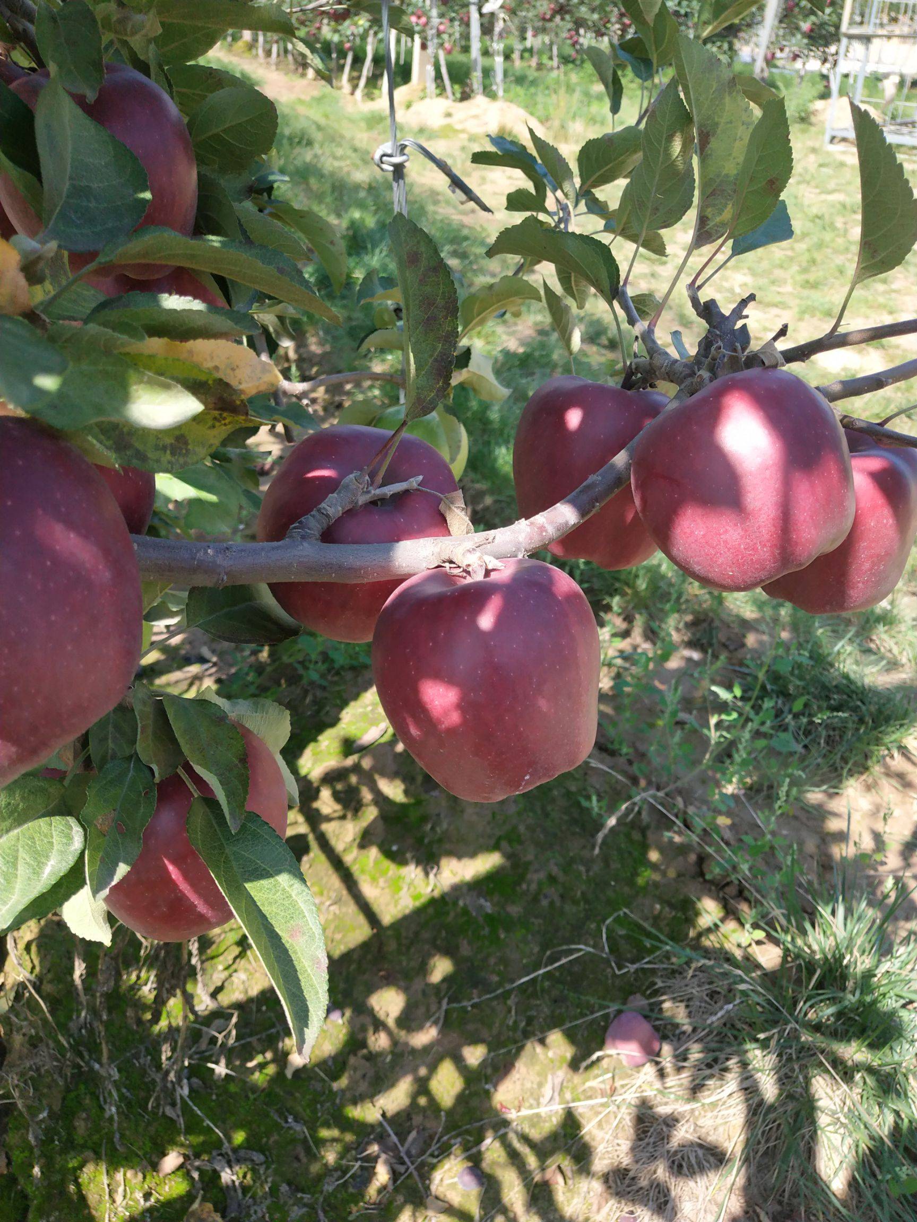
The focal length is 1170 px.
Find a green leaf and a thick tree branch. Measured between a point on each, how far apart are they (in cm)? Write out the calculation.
Green leaf: at (269, 910), depth ≈ 40.2 cm
Thick tree branch: at (372, 556), depth ≈ 41.2 cm
Gap across the image ≈ 12.7 cm
Depth gap = 41.2 − 40.2 = 1.0 cm
Total distance = √(gap across the image² + depth gap²) = √(12.7² + 1.0²) = 12.7 cm
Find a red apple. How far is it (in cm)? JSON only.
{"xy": [491, 677], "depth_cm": 43.7}
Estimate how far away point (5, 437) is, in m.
0.295
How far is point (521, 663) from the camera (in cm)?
43.8
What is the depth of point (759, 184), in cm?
45.2
